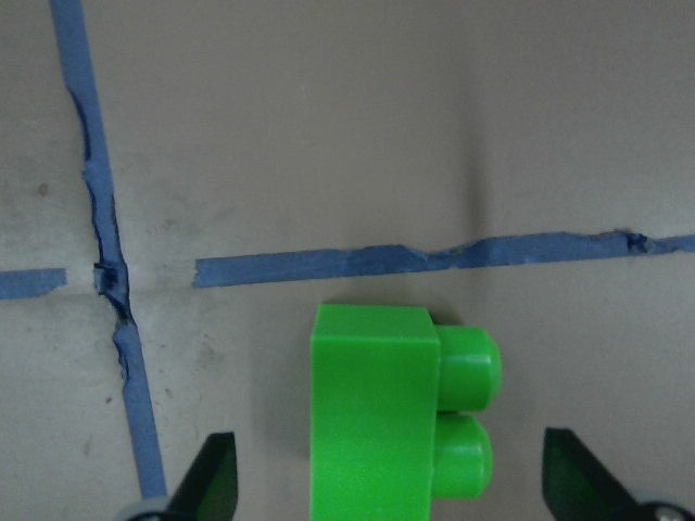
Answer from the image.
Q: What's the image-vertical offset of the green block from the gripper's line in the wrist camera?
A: Offset is 2.6 cm up.
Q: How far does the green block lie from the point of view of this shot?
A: The green block sits about 14.6 cm away.
